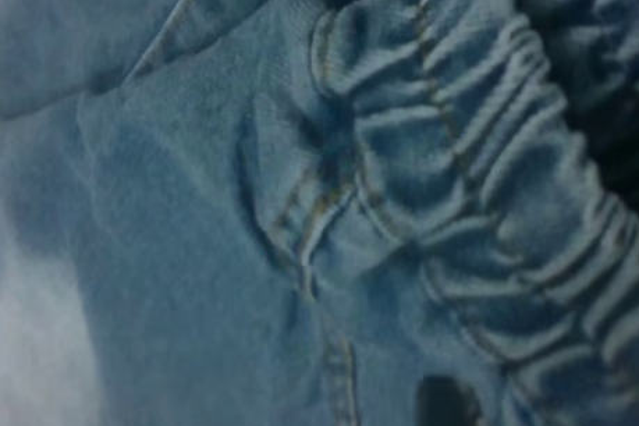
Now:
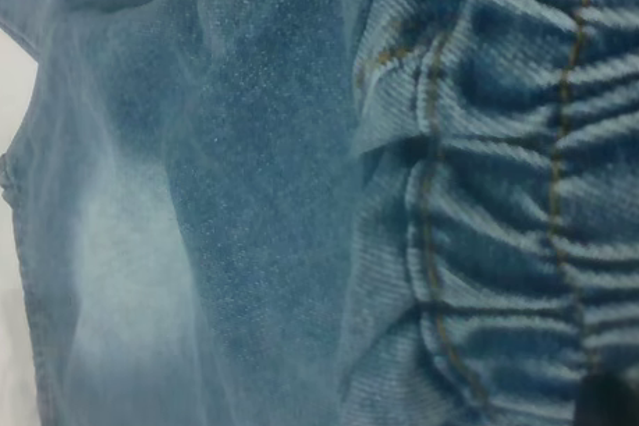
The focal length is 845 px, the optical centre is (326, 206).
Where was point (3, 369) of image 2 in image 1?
out of view
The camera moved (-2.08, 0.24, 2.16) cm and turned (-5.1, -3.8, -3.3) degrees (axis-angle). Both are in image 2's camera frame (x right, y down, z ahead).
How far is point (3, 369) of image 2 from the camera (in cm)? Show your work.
Match in image 1: out of view, so can't triangulate
Depth by eye ≈ 66.0 cm
